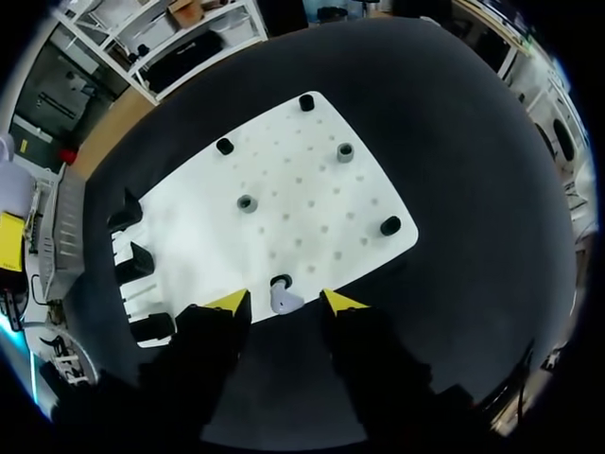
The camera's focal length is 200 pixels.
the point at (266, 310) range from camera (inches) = 5.2
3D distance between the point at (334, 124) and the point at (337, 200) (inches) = 2.6
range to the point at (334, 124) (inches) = 5.9
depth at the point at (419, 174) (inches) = 5.2
